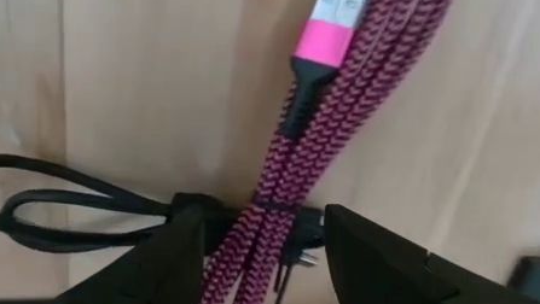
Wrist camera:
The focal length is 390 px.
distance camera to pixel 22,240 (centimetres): 10.7
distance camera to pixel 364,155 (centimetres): 13.6
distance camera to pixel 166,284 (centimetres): 6.4
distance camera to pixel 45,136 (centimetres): 10.5
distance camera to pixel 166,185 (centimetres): 12.1
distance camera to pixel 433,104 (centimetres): 13.6
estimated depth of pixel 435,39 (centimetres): 12.8
